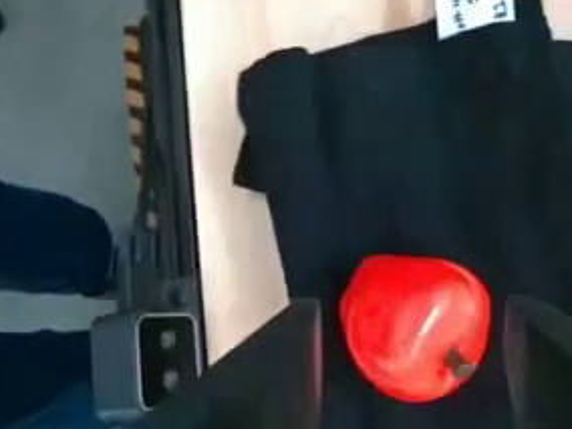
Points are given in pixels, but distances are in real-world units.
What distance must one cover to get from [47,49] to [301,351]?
150.2cm

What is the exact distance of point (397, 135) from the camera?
11.43 inches

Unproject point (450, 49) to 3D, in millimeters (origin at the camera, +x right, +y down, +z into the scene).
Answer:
(76, -76, 294)

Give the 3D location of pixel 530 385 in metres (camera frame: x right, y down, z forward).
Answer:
(0.035, 0.024, 0.089)

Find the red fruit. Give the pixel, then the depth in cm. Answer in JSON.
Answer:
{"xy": [411, 327], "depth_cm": 24.0}

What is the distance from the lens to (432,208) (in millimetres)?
282

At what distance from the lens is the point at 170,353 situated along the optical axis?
1.001 ft

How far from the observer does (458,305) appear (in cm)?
24.4

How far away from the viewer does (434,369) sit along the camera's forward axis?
239mm

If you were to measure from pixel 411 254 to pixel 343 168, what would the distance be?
0.162 feet

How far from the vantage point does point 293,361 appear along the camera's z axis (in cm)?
8.2

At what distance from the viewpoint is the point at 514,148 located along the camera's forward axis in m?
0.277

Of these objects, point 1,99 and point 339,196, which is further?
point 1,99

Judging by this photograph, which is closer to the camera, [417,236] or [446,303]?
[446,303]

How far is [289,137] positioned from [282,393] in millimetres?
231

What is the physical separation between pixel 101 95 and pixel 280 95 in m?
1.151

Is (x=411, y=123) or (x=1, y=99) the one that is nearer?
(x=411, y=123)

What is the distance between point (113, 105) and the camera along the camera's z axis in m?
1.361
